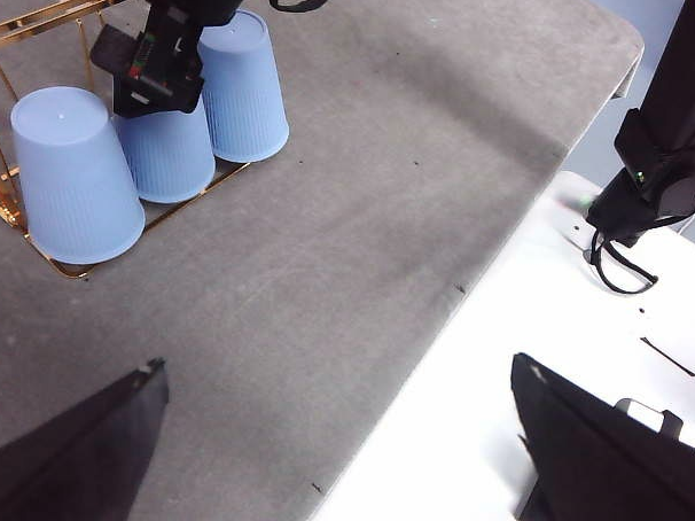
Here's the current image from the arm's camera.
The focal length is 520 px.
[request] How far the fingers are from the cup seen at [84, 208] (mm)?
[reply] My estimate: 295 millimeters.
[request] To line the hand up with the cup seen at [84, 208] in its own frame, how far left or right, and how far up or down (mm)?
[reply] Shift 175 millimeters left and 29 millimeters down.
